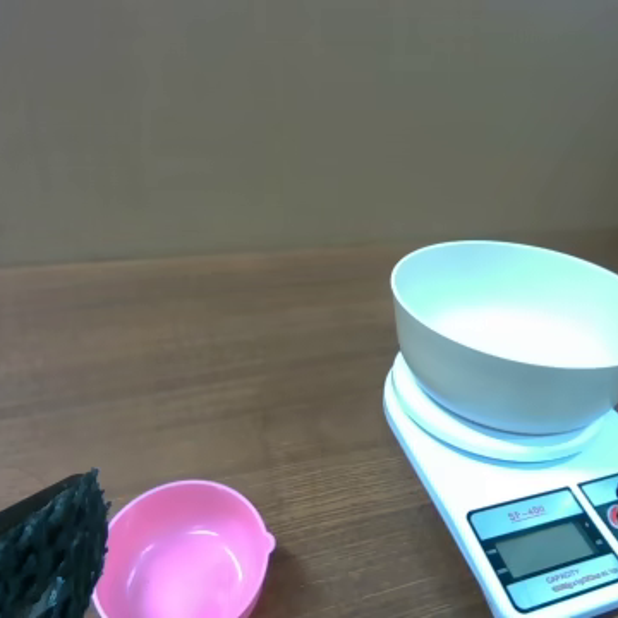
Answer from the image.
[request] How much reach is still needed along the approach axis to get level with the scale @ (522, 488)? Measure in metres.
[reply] That'd be 0.165 m.
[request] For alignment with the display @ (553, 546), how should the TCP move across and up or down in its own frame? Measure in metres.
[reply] In the gripper's own frame, pointing the fingers straight at the display @ (553, 546) calls for a shift of 0.090 m to the right and 0.161 m down.
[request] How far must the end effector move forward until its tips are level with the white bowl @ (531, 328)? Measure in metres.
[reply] Close to 0.302 m.
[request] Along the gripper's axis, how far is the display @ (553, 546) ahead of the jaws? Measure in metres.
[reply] That'd be 0.131 m.
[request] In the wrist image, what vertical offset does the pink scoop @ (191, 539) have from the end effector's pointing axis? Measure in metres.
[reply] Go 0.149 m down.
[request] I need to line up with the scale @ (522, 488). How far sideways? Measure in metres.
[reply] 0.082 m to the right, roughly.
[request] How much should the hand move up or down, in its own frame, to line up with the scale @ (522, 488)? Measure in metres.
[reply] The gripper's vertical error to the scale @ (522, 488), expressed in its own frame, is 0.154 m down.
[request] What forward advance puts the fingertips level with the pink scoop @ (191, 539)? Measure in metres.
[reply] The pink scoop @ (191, 539): 0.124 m.
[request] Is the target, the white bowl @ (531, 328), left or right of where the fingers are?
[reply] The white bowl @ (531, 328)? right.
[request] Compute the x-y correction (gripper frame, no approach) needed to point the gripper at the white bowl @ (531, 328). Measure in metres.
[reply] Go 0.116 m to the right and 0.125 m down.
